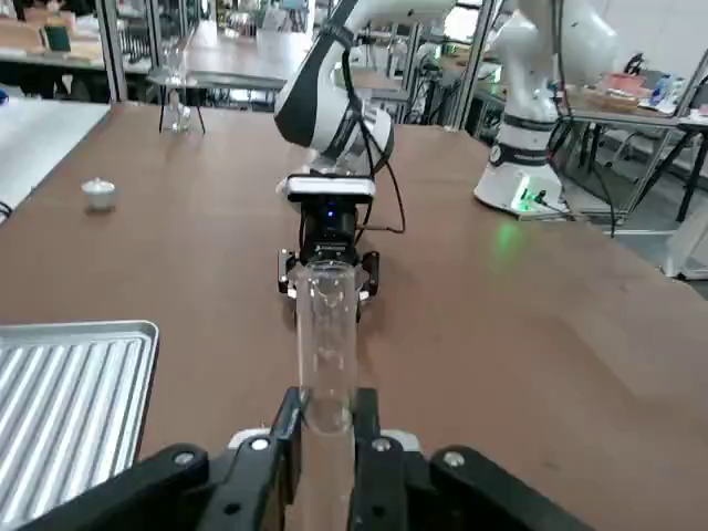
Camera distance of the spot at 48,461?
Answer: Approx. 37.3 centimetres.
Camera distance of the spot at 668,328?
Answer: Approx. 68.2 centimetres.
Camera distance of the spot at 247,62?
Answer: Approx. 227.1 centimetres.
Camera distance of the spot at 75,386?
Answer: Approx. 44.2 centimetres.
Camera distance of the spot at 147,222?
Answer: Approx. 74.8 centimetres.
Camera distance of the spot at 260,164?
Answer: Approx. 104.8 centimetres.
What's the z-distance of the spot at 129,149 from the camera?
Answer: Approx. 102.2 centimetres.
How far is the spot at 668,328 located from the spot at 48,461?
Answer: Approx. 83.5 centimetres.
